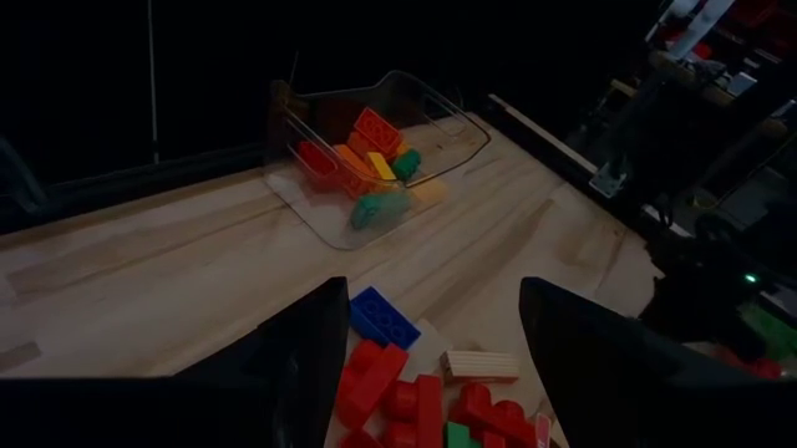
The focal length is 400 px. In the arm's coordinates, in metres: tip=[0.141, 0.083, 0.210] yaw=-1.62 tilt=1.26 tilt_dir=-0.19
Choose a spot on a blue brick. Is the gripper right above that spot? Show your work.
Blue brick: pixel (380, 324)
Going straight down, the gripper lands: below the image
Error right in the image ≈ 0.057 m
Error up in the image ≈ 0.148 m
Image right, in the arm's axes = (cos(yaw), sin(yaw)) = (cos(-1.62), sin(-1.62)) = (-0.049, -0.999)
Image up, in the arm's axes = (-sin(yaw), cos(yaw)) = (0.999, -0.049)
Move = error right · image right + error up · image up = 0.057 · (-0.049, -0.999) + 0.148 · (0.999, -0.049) = (0.145, -0.064) m
Target = tip + move = (0.141, 0.083) + (0.145, -0.064) = (0.286, 0.019) m
Length of the move = √(0.145² + (-0.064)²) = 0.158 m
Lined up (within 0.02 m)? 0.158 ≥ 0.02, so no
